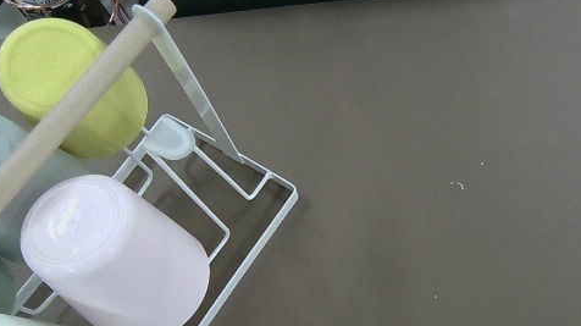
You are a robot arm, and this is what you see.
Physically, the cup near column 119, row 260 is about 99 mm in length.
